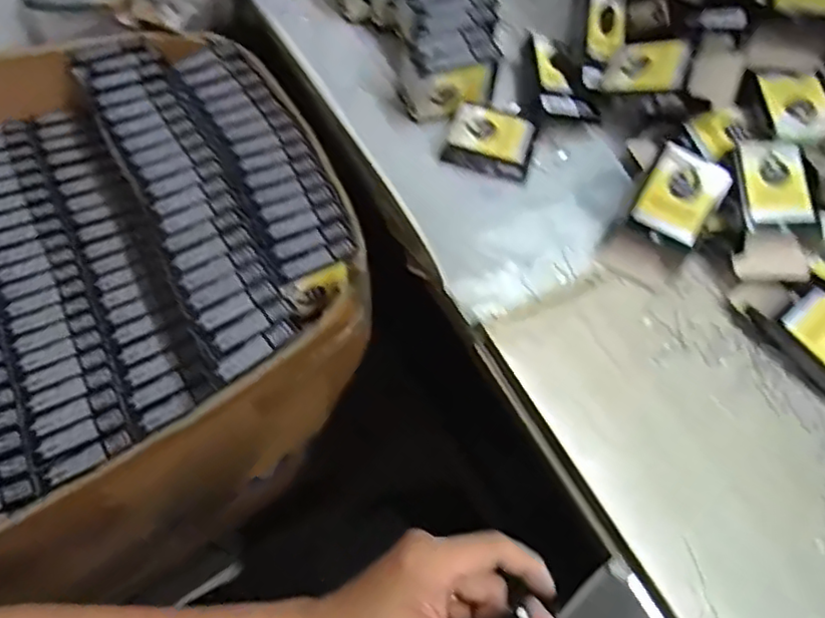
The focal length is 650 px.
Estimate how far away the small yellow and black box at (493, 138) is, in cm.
53.1
